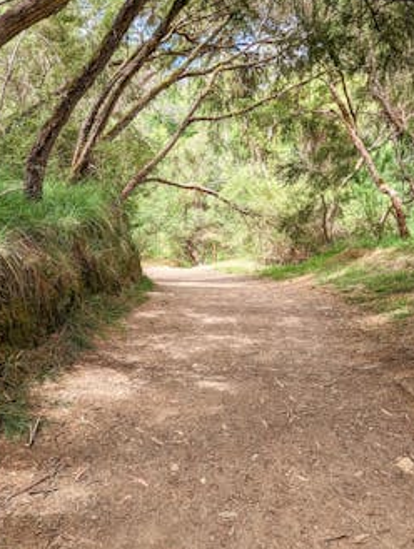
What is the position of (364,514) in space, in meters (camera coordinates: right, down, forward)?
(0.72, 1.06, 2.35)

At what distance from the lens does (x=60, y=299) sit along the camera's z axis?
4431 millimetres

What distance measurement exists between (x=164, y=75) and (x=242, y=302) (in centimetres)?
547

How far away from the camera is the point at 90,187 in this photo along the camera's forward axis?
730 centimetres

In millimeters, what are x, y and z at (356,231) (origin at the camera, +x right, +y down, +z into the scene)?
(4526, -1387, 14466)

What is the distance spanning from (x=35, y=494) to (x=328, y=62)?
218 inches

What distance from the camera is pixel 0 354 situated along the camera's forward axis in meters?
3.39

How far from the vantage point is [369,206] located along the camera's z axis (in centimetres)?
1328

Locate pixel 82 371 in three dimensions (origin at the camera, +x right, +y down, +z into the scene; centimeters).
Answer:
(-94, 71, 399)

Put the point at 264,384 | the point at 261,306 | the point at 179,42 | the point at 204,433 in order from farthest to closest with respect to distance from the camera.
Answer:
1. the point at 179,42
2. the point at 261,306
3. the point at 264,384
4. the point at 204,433

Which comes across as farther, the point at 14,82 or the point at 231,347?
the point at 14,82

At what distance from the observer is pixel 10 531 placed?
2.30 m

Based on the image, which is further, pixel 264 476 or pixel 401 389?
pixel 401 389

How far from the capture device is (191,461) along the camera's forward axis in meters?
2.87

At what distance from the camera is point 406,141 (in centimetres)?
978

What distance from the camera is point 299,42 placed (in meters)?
6.05

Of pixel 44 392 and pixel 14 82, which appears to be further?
pixel 14 82

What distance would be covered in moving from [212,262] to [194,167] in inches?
203

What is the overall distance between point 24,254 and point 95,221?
2.38m

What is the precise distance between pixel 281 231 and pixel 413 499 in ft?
47.3

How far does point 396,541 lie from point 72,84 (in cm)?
544

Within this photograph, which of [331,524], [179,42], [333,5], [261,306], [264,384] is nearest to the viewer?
[331,524]

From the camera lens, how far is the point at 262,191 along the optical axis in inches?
691
